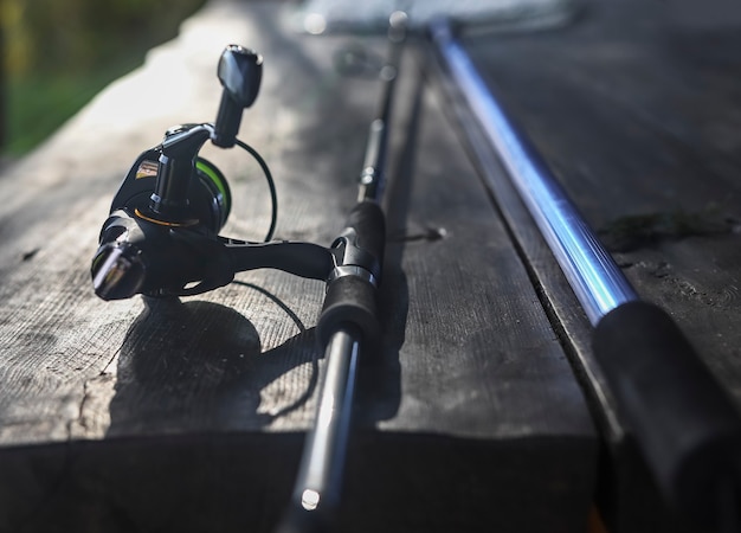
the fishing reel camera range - 64.7 cm
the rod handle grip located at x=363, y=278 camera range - 61.7 cm
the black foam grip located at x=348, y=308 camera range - 58.5 cm
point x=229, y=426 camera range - 55.5 cm
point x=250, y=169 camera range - 89.2 cm
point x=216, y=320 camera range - 64.7 cm
